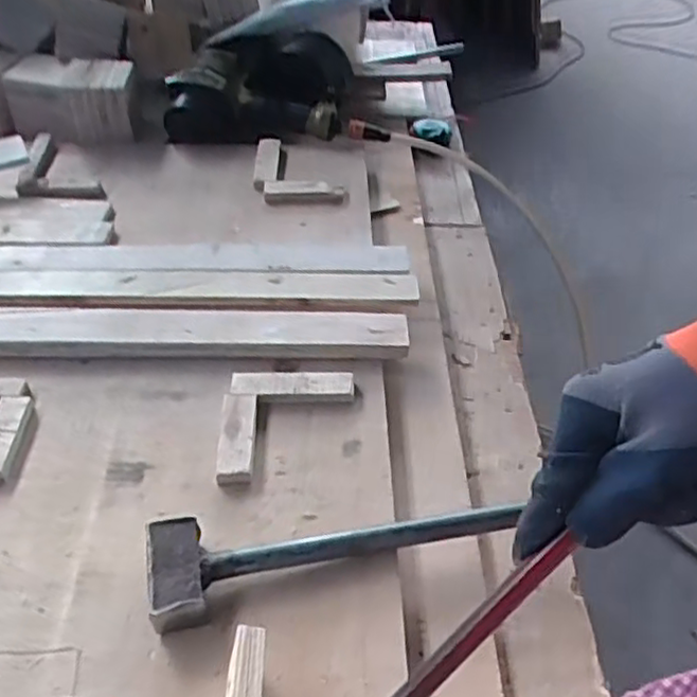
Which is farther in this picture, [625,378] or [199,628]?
[199,628]

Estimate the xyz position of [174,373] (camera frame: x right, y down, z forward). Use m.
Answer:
(-0.175, 0.025, 0.741)

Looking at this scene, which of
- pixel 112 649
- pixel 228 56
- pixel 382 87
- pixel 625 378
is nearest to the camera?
pixel 625 378

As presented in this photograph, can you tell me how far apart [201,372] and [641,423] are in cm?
51.2

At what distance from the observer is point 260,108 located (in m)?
1.086

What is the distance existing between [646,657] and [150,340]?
106.1cm

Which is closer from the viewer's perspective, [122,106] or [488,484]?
[488,484]

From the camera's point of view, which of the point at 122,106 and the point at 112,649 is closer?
the point at 112,649

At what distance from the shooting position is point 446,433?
2.429ft

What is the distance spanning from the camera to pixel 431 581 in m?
0.606

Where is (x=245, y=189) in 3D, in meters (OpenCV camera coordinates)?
(-0.137, -0.212, 0.982)

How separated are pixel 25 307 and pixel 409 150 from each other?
589 mm

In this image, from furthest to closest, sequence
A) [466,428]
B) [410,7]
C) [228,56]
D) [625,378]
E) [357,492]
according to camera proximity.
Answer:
[410,7], [228,56], [466,428], [357,492], [625,378]

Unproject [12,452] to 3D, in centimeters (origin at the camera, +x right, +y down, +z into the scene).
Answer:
(-30.1, 9.3, 66.2)

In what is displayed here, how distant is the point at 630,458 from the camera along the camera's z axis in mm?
305

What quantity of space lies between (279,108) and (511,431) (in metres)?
0.601

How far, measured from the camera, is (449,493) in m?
0.684

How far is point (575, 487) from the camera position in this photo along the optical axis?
1.080 feet

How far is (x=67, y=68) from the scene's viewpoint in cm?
105.0

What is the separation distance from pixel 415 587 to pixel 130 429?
301 mm

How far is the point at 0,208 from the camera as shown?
0.925 m

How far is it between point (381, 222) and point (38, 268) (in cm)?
42.8

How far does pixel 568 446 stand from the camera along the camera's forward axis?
0.328m
